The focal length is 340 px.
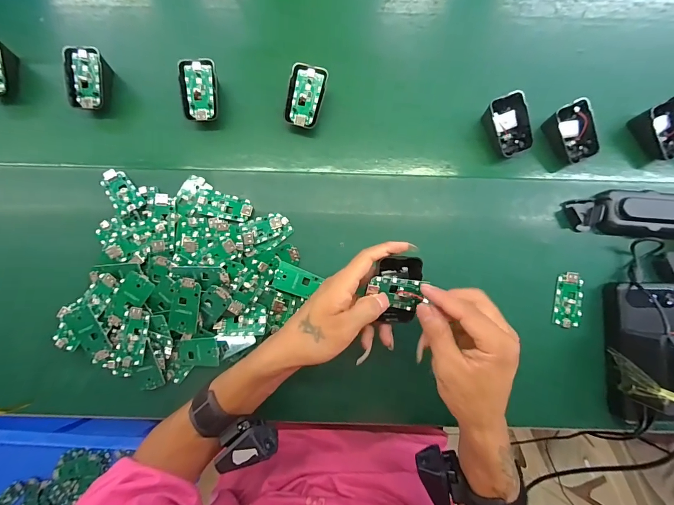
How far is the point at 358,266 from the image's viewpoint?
1.027 feet

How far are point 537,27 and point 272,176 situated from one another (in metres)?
0.409

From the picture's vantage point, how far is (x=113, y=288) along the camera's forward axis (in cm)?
38.4

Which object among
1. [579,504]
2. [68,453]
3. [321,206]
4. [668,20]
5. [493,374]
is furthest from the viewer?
[579,504]

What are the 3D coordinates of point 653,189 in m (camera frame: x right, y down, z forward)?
(0.385, -0.077, 0.411)

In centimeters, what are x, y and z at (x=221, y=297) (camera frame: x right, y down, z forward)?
(-12.7, 4.9, 37.1)

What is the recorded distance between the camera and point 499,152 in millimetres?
416

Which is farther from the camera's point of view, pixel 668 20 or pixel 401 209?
pixel 668 20

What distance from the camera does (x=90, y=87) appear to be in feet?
1.357

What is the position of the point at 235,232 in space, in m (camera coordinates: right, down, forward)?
(-0.117, -0.023, 0.390)

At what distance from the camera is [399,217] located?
0.412 metres

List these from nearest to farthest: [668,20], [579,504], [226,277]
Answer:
[226,277], [668,20], [579,504]

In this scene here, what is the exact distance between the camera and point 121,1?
0.461 meters

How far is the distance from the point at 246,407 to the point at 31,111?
0.523 m

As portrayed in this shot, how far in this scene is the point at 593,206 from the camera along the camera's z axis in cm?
41.4

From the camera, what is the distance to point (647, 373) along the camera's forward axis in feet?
1.149

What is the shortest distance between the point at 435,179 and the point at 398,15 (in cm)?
24.0

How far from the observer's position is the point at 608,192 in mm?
407

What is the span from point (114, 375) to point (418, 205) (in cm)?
40.9

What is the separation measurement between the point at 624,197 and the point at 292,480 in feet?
1.733

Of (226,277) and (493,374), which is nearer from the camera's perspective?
(493,374)

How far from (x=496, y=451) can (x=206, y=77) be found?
0.500m

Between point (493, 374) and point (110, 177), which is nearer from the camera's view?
point (493, 374)
